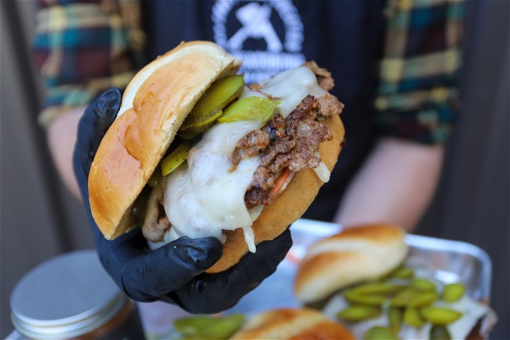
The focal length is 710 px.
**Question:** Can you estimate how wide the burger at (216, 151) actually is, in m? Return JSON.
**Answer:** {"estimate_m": 0.125}

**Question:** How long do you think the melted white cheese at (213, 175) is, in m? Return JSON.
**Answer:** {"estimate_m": 0.105}

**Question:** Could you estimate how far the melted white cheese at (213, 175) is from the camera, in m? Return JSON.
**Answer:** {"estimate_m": 0.343}

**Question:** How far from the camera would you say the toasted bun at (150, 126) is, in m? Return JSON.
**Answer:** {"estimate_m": 0.333}

